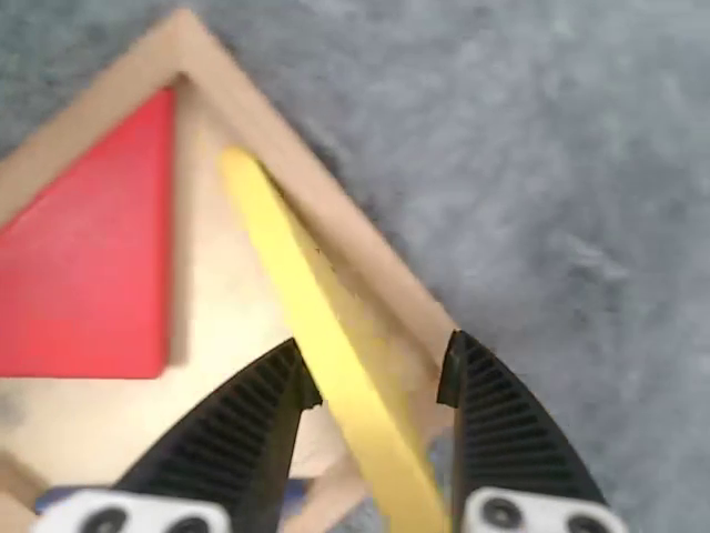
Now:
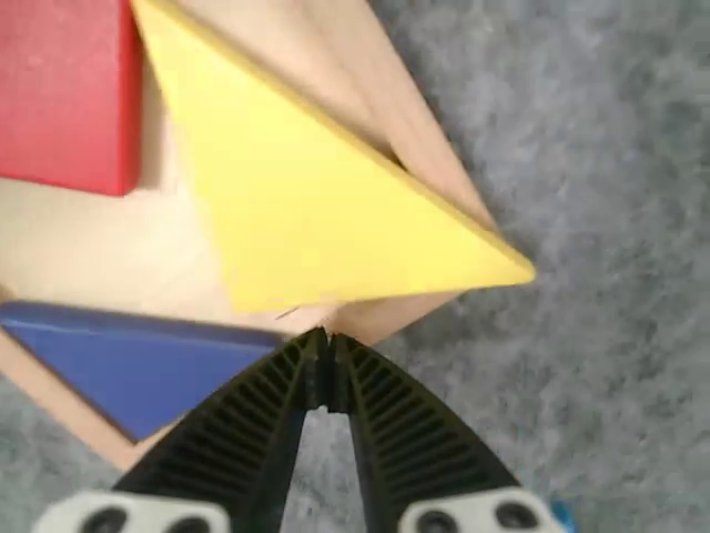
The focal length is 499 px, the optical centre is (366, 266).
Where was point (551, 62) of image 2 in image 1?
[472, 251]
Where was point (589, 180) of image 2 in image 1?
[521, 334]
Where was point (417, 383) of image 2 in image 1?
on the gripper
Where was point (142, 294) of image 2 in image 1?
hidden
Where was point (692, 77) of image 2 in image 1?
[582, 247]
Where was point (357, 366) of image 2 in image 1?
on the gripper
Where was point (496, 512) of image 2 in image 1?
on the gripper
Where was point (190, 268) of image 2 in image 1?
hidden
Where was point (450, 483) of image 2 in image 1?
on the gripper
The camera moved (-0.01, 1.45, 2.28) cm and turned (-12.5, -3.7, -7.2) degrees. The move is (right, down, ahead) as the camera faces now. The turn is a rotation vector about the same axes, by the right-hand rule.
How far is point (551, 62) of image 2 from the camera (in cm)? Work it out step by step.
Same point in image 1: (472, 251)
Lens distortion: small
Corrected for the turn = (472, 251) rotated by (12.5, 3.7, 7.2) degrees = (518, 155)
Disparity in y = 155 − 62 = 93 px
Pixels from centre = 155 − 266 = -111 px
Depth = (focal length × move down − pixels from centre × move ahead) / disparity = (499 × 1.45 − (-111) × 2.28) / 93 = (723.55 − (-253.08)) / 93 = 976.63 / 93 = 10.5 cm
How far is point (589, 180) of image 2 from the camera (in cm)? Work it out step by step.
Same point in image 1: (521, 334)
Lens distortion: small
Corrected for the turn = (521, 334) rotated by (12.5, 3.7, 7.2) degrees = (552, 246)
Disparity in y = 246 − 180 = 66 px
Pixels from centre = 246 − 266 = -20 px
Depth = (focal length × move down − pixels from centre × move ahead) / disparity = (499 × 1.45 − (-20) × 2.28) / 66 = (723.55 − (-45.6)) / 66 = 769.15 / 66 = 11.7 cm
